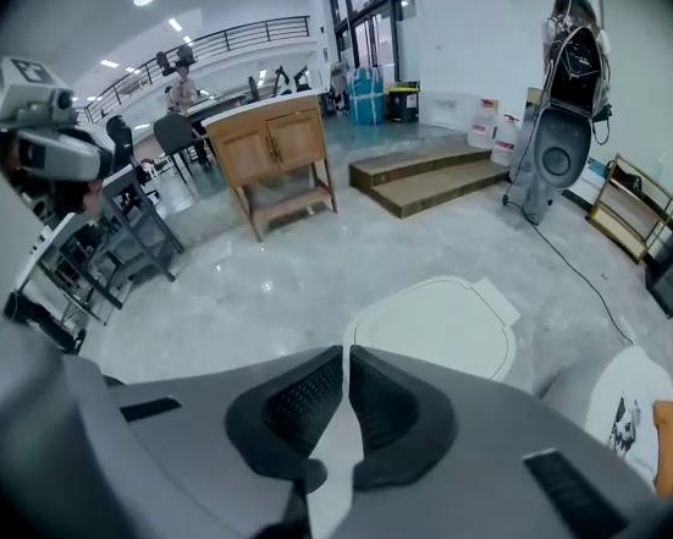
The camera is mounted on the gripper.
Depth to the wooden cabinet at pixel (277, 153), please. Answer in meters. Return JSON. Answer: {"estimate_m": 0.875}
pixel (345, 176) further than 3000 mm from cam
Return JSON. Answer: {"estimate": false}
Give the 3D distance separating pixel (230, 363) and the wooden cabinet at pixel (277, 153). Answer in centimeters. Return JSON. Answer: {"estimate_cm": 103.9}
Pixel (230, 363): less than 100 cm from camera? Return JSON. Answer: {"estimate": true}
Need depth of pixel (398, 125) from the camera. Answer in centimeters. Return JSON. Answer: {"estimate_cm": 222.0}
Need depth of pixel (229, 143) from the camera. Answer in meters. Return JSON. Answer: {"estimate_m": 0.750}
